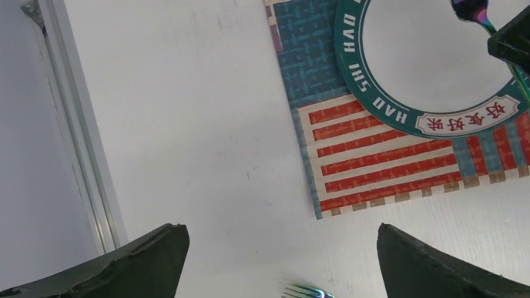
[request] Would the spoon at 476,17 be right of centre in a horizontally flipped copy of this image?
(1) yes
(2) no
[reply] (2)
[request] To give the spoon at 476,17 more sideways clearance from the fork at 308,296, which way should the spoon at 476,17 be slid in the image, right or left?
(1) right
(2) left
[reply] (1)
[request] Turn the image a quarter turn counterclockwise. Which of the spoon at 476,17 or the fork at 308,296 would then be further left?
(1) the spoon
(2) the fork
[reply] (1)
